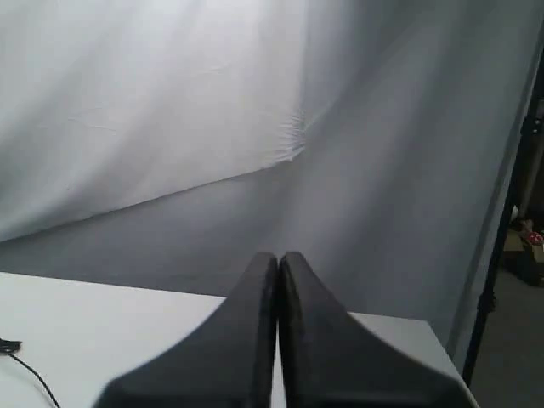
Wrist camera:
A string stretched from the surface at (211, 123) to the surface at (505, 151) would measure 62.4 centimetres.
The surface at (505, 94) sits 86.3 centimetres from the camera.
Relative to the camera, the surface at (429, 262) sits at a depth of 95.9 centimetres.
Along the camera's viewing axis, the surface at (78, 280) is 99.3 centimetres out.
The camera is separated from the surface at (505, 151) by 89.2 centimetres.
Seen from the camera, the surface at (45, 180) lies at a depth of 91.5 centimetres.
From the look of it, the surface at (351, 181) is 92.2 centimetres from the camera.
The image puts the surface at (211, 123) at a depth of 88.8 centimetres.
